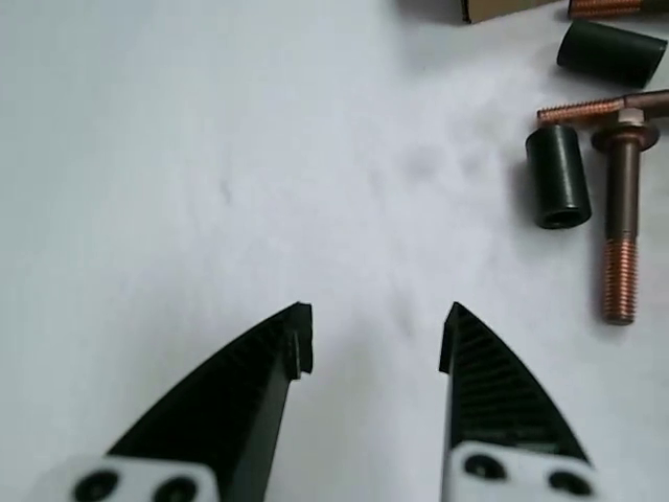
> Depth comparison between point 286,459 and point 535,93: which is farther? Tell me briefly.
Looks like point 535,93.
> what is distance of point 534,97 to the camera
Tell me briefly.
Estimated at 19.2 cm.
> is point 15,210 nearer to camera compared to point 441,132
No
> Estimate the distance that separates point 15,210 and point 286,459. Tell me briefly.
~20.8 cm
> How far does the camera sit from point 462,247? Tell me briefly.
Somewhere near 17.5 cm.
